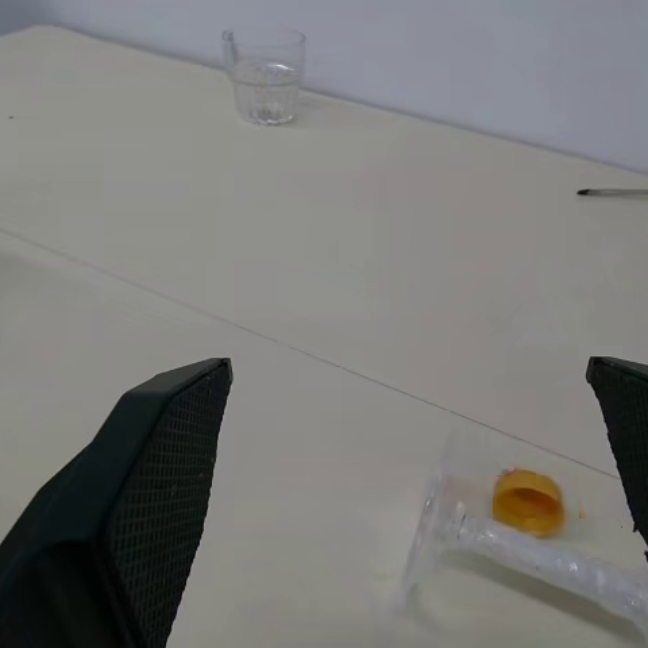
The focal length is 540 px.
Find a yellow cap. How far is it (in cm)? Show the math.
Pixel: (525, 497)
Edges: (492, 489), (563, 513)
Apparent size = √((563 − 492)² + (513 − 489)²) = 75 px
Actual size ≈ 3.4 cm
Distance = focal length × actual size / apparent size = 540 × 3.4 / 75 = 24.5 cm
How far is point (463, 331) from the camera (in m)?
0.34
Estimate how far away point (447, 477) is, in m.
0.26
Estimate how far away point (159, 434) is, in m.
0.07
